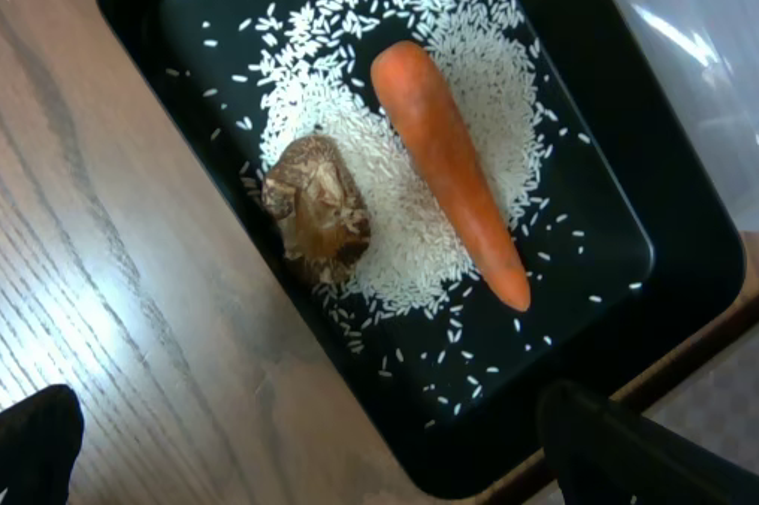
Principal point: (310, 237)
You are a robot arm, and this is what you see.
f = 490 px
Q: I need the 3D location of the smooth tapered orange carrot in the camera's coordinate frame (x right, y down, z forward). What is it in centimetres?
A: 4.4, -6.4, 20.9
